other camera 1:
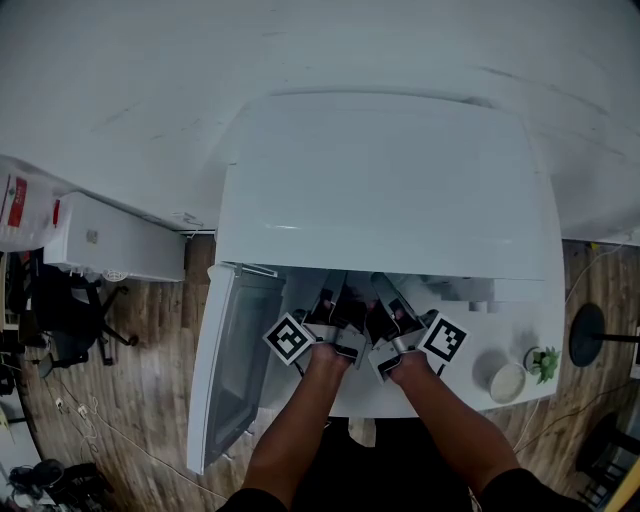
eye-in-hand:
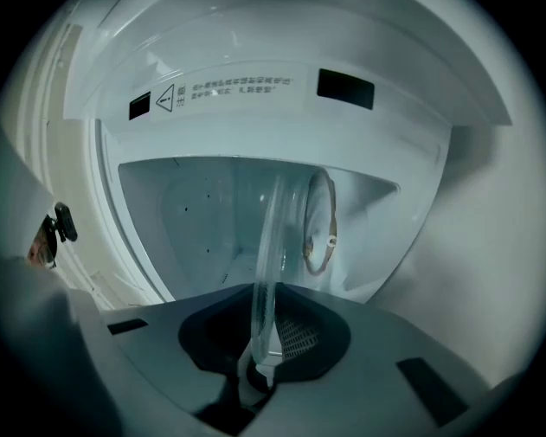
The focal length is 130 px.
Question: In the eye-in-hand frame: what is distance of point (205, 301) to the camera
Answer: 0.063 meters

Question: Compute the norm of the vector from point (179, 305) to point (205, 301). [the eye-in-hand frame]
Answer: 0.015 meters

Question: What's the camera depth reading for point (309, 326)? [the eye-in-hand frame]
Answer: 0.065 meters

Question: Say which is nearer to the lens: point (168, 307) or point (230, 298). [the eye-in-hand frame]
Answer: point (168, 307)

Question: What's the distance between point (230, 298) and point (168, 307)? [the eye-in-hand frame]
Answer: 0.036 meters

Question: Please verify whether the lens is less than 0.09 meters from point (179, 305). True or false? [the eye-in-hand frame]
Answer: true

